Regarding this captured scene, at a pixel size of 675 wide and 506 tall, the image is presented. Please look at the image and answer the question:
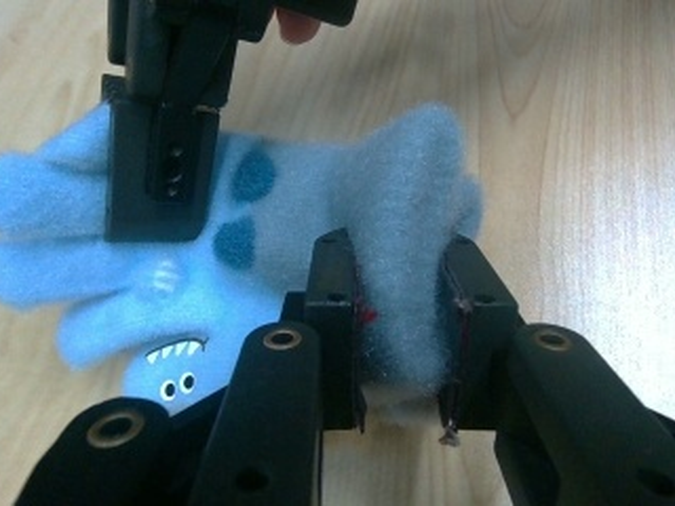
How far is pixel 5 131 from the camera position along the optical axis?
239mm

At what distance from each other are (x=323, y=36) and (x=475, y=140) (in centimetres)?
9.2

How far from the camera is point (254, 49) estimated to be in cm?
21.7

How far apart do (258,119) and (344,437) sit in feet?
0.44

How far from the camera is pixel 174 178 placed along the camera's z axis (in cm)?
9.7

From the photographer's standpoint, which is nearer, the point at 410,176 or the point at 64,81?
the point at 410,176

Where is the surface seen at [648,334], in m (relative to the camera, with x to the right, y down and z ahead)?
(0.087, 0.023, 0.125)

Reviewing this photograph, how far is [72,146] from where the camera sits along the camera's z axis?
0.10m

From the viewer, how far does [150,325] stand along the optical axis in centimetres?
10.5

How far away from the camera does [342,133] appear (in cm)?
18.2

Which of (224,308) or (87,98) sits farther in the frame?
(87,98)

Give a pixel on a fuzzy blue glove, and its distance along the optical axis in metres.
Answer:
(207, 254), 0.106 metres

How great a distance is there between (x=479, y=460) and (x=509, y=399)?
6.2 centimetres

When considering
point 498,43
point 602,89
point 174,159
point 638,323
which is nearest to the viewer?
point 174,159

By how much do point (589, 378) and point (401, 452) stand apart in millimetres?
79

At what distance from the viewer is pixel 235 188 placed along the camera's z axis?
0.363ft

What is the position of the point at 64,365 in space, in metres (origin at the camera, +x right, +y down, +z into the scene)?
(-0.100, 0.041, 0.168)

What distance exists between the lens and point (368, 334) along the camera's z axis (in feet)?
0.27
